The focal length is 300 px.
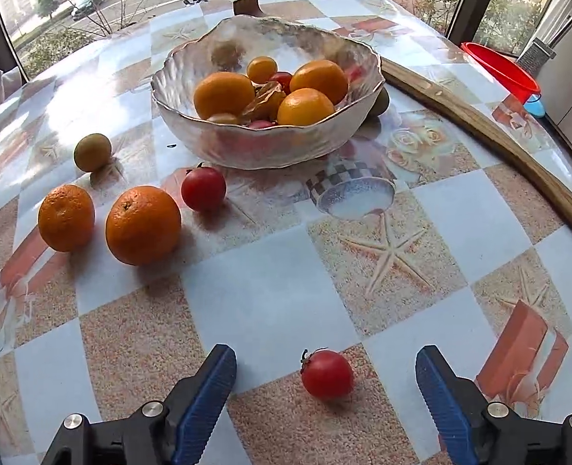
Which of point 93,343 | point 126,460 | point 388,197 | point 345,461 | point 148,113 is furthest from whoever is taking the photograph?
point 148,113

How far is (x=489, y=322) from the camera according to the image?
122 millimetres

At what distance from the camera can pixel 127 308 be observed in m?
0.131

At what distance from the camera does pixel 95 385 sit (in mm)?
112

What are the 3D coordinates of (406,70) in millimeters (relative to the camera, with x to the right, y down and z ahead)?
(94, -139, 210)

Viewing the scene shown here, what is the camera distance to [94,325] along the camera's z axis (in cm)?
12.7

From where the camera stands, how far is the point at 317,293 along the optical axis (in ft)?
0.436

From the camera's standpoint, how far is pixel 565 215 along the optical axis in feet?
0.481

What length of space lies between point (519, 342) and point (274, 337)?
129 mm

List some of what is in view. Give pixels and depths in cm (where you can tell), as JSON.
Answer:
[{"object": "small red tomato", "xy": [328, 373], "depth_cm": 10.1}, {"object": "small green fruit", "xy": [92, 151], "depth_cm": 16.3}, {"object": "checked tablecloth", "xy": [273, 287], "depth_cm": 13.5}, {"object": "glass bowl", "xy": [269, 141]}, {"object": "long wooden board", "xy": [512, 156], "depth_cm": 16.8}]

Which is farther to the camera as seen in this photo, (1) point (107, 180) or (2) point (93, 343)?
(1) point (107, 180)

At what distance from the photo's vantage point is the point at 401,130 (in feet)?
0.607

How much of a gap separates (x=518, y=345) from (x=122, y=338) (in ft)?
0.668

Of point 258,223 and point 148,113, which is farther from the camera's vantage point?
point 148,113

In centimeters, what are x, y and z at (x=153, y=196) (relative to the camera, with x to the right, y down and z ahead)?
(-6.0, -1.7, 12.6)

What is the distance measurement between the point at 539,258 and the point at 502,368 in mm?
80

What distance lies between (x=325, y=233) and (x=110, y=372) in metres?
0.129

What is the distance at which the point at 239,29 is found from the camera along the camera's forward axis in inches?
6.96
